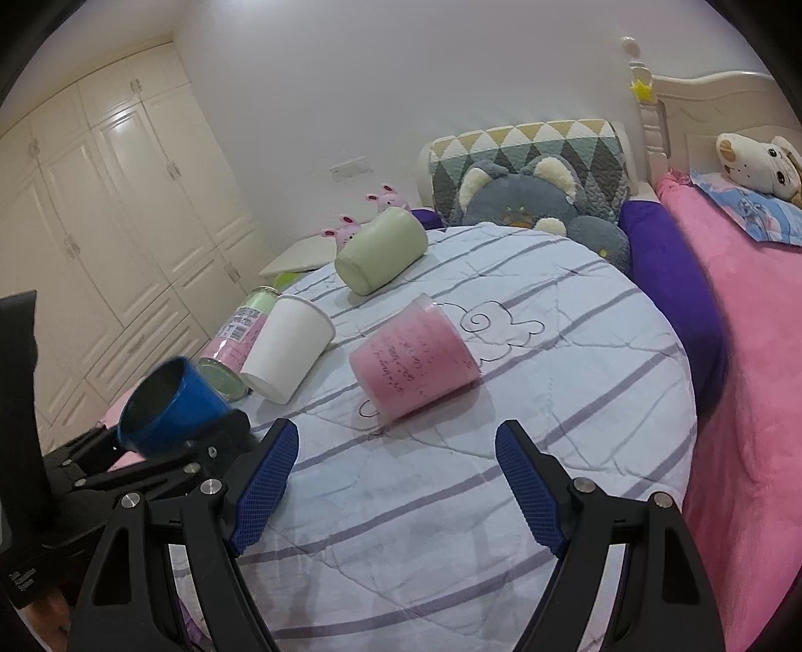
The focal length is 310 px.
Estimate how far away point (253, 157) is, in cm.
149.0
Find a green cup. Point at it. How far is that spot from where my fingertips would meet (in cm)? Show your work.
Where the fingertips would meet: at (398, 428), depth ≈ 12.9 cm
Green cup: at (381, 256), depth ≈ 35.1 cm
Forward = object depth − fingertip depth = 35.1 − 12.9 = 22.2 cm
Right of the fingertips ≈ -1.7 cm
Down from the fingertips ≈ -13.7 cm
Total distance = √(forward² + right² + down²) = √(22.2² + (-1.7)² + (-13.7)²) = 26.1 cm
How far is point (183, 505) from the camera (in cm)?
6.0
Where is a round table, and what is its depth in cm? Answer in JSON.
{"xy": [451, 502], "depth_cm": 15.2}
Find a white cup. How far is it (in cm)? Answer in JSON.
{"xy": [288, 346], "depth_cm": 26.4}
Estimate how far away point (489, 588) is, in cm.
10.7
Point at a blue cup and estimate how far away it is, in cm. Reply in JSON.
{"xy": [173, 406], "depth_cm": 12.3}
